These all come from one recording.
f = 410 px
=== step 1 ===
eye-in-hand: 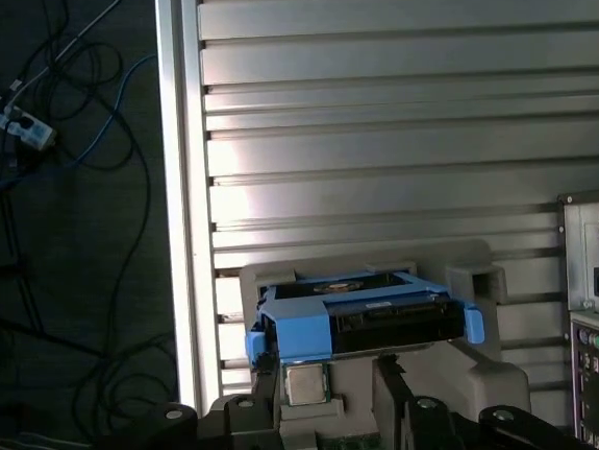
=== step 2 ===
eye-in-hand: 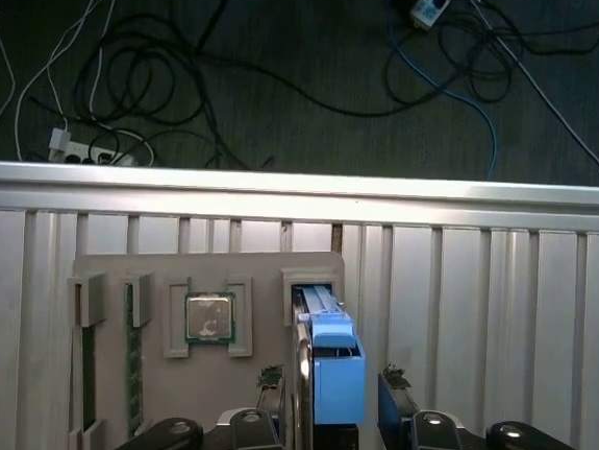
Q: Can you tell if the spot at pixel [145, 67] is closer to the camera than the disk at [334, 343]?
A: Nope
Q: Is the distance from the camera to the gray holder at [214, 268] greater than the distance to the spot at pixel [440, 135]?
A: Nope
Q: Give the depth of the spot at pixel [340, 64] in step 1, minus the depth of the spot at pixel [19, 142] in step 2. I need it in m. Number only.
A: -0.776
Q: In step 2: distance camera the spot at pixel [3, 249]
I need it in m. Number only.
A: 0.313
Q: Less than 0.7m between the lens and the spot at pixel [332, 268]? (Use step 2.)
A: Yep
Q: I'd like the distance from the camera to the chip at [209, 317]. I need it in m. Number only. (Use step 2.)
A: 0.300
